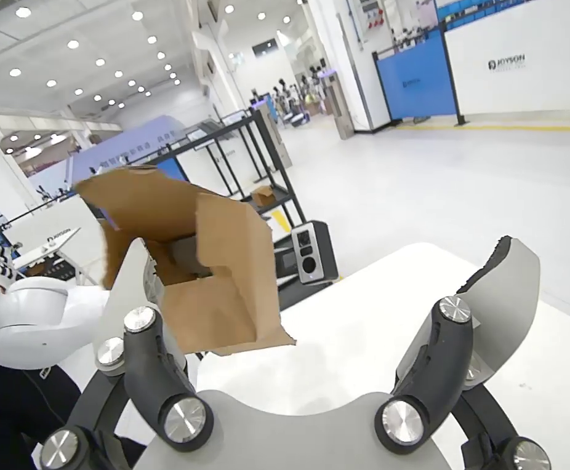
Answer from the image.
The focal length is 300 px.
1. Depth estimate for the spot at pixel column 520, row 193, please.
1.79m.
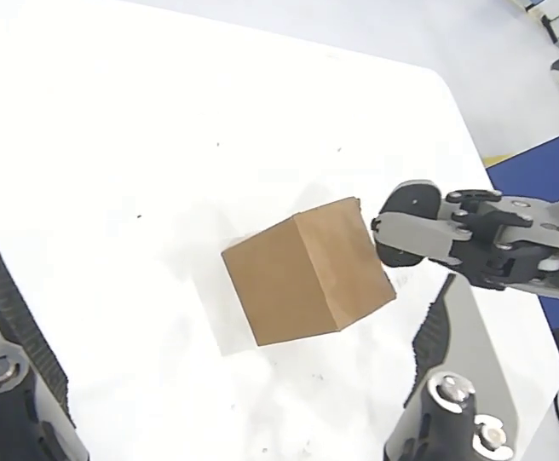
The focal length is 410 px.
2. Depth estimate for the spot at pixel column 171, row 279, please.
0.28m.
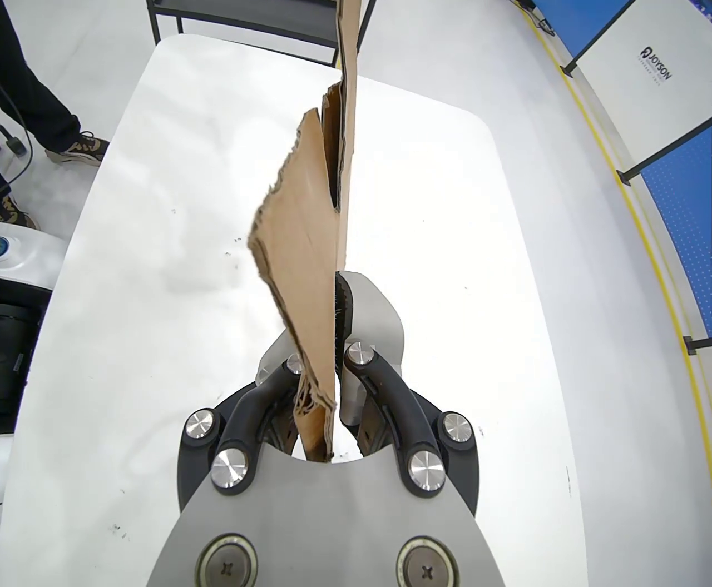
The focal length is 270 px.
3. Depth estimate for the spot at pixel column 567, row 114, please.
2.06m.
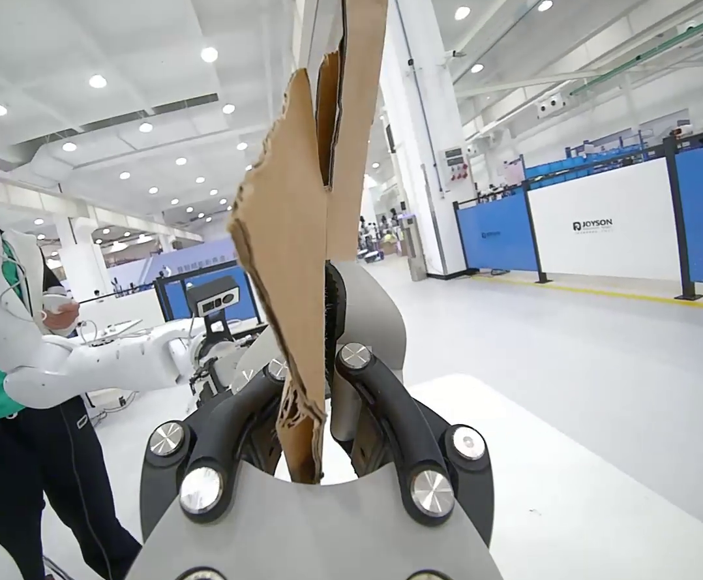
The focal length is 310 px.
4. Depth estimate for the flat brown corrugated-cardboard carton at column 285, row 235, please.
0.06m.
